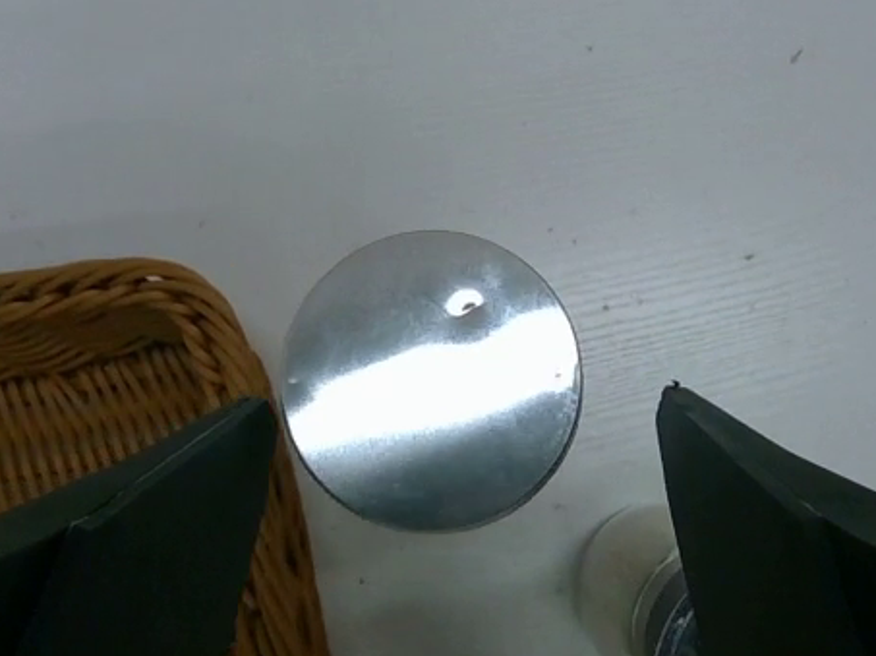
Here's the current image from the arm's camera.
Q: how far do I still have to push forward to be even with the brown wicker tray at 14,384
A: 78 mm
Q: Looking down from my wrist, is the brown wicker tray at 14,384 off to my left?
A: yes
